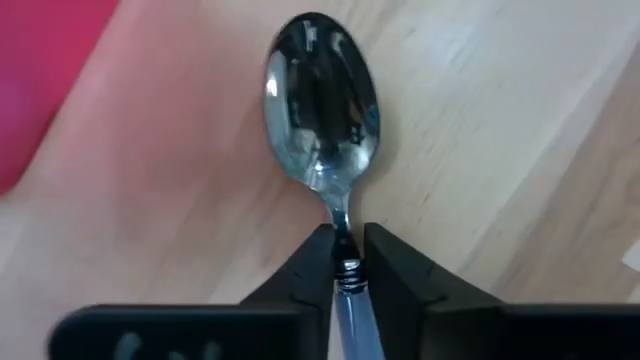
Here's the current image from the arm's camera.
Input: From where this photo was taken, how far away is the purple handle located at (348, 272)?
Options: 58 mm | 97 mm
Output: 97 mm
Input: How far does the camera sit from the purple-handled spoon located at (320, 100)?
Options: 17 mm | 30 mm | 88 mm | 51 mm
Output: 88 mm
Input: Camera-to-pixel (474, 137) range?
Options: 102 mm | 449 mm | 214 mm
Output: 102 mm
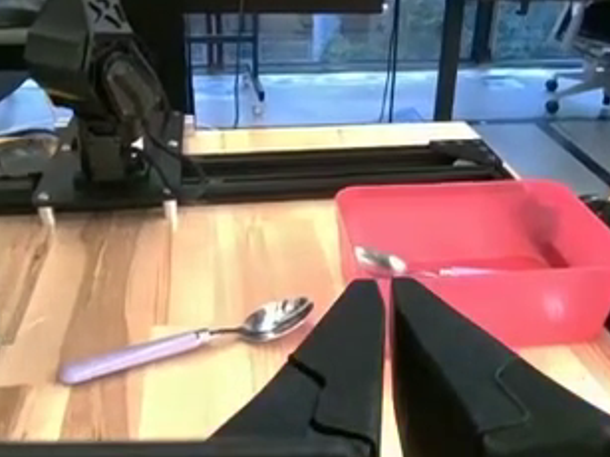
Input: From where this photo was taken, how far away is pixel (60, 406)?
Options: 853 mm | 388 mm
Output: 388 mm
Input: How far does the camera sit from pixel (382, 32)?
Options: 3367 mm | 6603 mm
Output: 3367 mm
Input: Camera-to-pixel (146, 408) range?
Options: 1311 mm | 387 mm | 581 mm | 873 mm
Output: 387 mm
